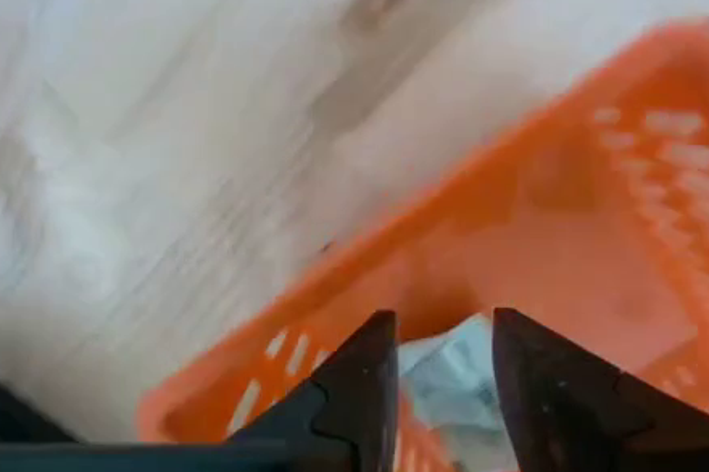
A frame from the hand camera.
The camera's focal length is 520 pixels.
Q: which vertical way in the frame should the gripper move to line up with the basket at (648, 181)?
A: Up.
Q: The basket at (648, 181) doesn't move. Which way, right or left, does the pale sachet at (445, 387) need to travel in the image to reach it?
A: Right.
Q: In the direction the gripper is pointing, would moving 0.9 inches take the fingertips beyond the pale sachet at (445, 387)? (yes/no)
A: Yes.
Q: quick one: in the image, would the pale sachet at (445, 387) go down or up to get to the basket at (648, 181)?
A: Up.
